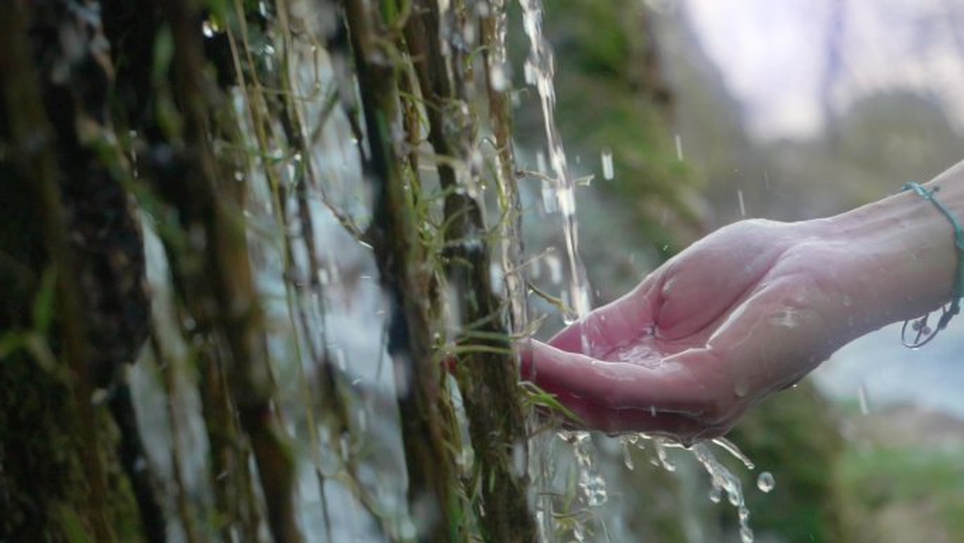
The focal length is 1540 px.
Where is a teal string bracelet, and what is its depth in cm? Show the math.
Position in the image: (959, 277)
Opposite edges: (929, 342), (939, 188)
Size in the image = sqrt((939 - 929)**2 + (342 - 188)**2) = 154 px
Real size ~ 6.0 cm
Depth = focal length * real size / size in the image = 1540 * 6.0 / 154 = 60.0 cm
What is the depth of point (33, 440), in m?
0.368
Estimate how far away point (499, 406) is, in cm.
40.7
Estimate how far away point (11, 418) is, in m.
0.369
